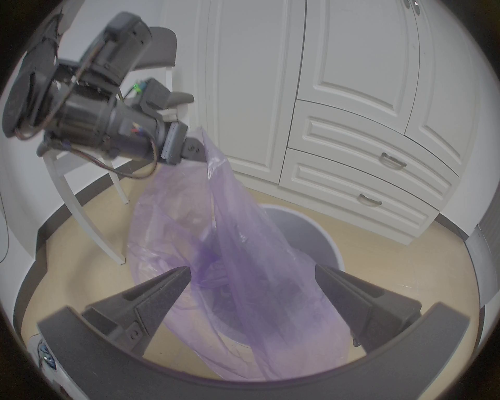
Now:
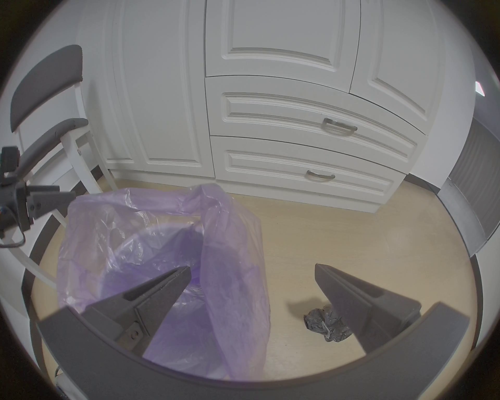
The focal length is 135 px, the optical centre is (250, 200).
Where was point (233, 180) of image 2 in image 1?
[294, 190]
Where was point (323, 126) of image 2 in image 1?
[381, 159]
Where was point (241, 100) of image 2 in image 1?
[321, 125]
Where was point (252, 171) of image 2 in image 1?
[314, 185]
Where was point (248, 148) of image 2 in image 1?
[317, 165]
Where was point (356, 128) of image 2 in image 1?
[405, 164]
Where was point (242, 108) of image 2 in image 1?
[320, 132]
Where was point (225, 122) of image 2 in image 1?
[303, 139]
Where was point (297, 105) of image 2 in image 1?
[363, 138]
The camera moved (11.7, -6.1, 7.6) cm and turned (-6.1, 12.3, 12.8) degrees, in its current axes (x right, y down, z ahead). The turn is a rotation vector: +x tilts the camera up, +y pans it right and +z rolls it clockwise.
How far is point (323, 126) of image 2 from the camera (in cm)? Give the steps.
Same point in image 1: (381, 159)
Lens distortion: too large to triangulate
Depth by eye ≈ 33.6 cm
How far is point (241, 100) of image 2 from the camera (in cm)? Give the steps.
Same point in image 1: (321, 125)
Lens distortion: too large to triangulate
Depth by eye ≈ 32.6 cm
